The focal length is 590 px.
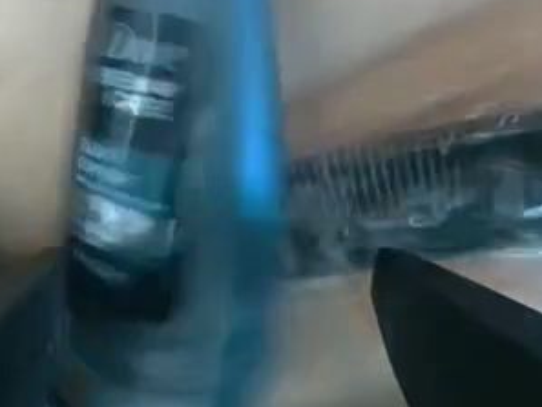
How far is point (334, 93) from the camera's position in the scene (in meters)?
0.120

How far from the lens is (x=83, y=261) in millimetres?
103

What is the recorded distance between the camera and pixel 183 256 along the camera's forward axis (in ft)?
0.332

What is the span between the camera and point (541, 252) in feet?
0.448

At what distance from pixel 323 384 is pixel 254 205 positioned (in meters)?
0.079

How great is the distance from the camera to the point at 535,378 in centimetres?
7.2

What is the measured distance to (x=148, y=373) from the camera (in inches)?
4.32

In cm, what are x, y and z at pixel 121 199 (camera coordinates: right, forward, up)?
(-2.5, 9.7, 0.1)

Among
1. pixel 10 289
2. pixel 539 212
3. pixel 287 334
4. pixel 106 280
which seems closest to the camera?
pixel 10 289

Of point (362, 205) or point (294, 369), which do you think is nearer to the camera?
point (362, 205)

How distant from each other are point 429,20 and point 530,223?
0.048 m

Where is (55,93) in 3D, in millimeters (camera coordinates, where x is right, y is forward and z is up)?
(-47, 123, 24)

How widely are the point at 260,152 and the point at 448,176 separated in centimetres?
4.6

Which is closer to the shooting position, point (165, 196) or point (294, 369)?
point (165, 196)

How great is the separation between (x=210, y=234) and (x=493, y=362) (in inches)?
1.79

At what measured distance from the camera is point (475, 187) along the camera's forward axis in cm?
12.6

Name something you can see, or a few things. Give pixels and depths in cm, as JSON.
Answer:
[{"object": "dark teal bottle", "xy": [174, 150], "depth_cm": 9.5}, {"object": "packed black comb", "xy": [502, 176], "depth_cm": 12.5}]

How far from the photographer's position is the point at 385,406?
0.540 ft
